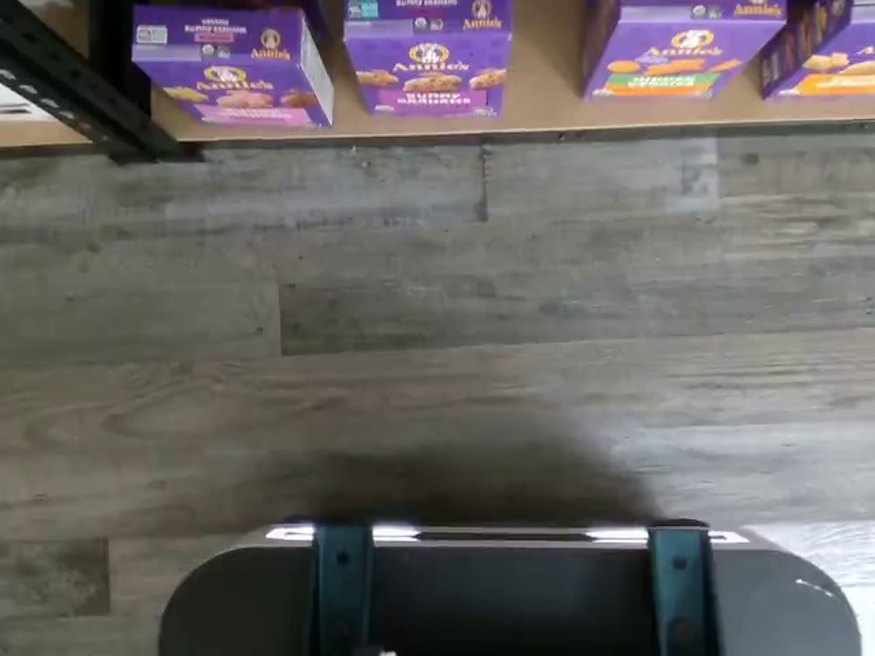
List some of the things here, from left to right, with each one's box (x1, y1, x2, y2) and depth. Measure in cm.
1. purple snack box: [133, 5, 334, 127], 68.7 cm
2. purple snack box: [345, 0, 513, 116], 71.4 cm
3. purple snack box: [584, 0, 786, 98], 73.1 cm
4. purple snack box: [760, 0, 875, 98], 72.7 cm

